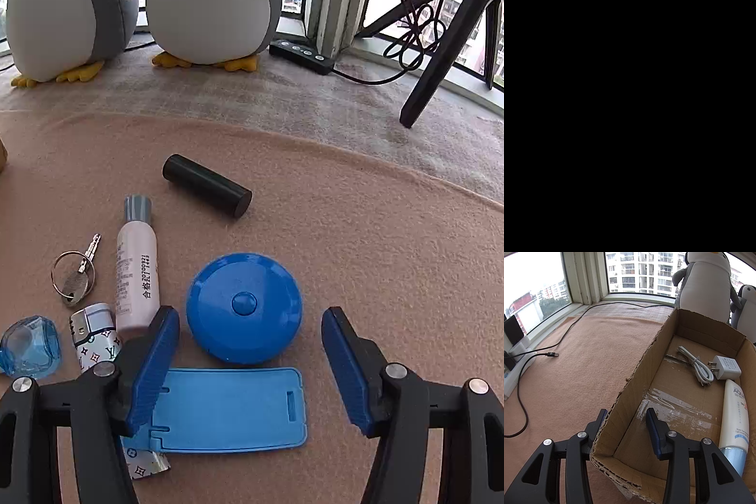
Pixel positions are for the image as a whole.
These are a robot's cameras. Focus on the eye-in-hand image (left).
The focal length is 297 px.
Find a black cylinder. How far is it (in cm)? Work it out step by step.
Pixel: (207, 186)
Endpoints: (199, 197), (213, 171)
Size in the image = √((213 - 199)² + (197 - 171)²) = 30 px
Actual size ≈ 1.6 cm
Distance = focal length · actual size / size in the image = 297 · 1.6 / 30 = 15.8 cm
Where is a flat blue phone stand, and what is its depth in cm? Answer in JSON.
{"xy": [233, 411], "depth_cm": 10.3}
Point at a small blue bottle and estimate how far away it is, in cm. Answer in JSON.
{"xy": [27, 346], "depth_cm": 10.3}
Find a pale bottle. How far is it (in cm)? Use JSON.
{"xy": [136, 271], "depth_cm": 12.2}
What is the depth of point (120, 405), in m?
0.063
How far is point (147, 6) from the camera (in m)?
0.202
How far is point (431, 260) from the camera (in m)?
0.150
